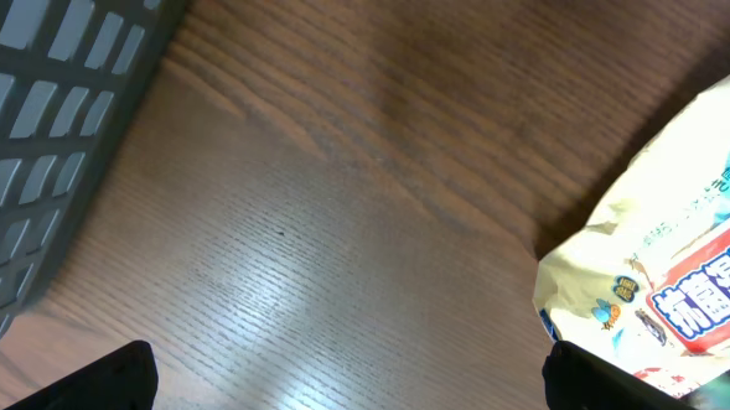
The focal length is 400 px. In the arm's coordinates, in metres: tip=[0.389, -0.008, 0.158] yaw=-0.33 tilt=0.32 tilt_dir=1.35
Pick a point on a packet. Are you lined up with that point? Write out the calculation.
Packet: at (636, 295)
Where the gripper would land: (354, 241)
Error right in the picture ≈ 0.159 m
Error up in the picture ≈ -0.022 m
Picture right, in the arm's axes = (cos(yaw), sin(yaw)) = (cos(-0.33), sin(-0.33)) = (0.946, -0.324)
Picture up, in the arm's axes = (-sin(yaw), cos(yaw)) = (0.324, 0.946)
Move = error right * picture right + error up * picture up = 0.159 * (0.946, -0.324) + (-0.022) * (0.324, 0.946) = (0.143, -0.072) m
New position = tip + move = (0.389, -0.008) + (0.143, -0.072) = (0.532, -0.080) m
Length of the move = sqrt(0.143^2 + (-0.072)^2) = 0.160 m
Lined up (within 0.02 m)? 0.160 >= 0.02, so no
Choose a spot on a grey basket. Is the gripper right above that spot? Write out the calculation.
Grey basket: at (52, 60)
Where the gripper would land: (354, 241)
Error right in the picture ≈ -0.114 m
Error up in the picture ≈ 0.088 m
Picture right, in the arm's axes = (cos(yaw), sin(yaw)) = (cos(-0.33), sin(-0.33)) = (0.946, -0.324)
Picture up, in the arm's axes = (-sin(yaw), cos(yaw)) = (0.324, 0.946)
Move = error right * picture right + error up * picture up = -0.114 * (0.946, -0.324) + 0.088 * (0.324, 0.946) = (-0.079, 0.120) m
New position = tip + move = (0.389, -0.008) + (-0.079, 0.120) = (0.310, 0.112) m
Length of the move = sqrt((-0.079)^2 + 0.120^2) = 0.144 m
Lined up (within 0.02 m)? 0.144 >= 0.02, so no
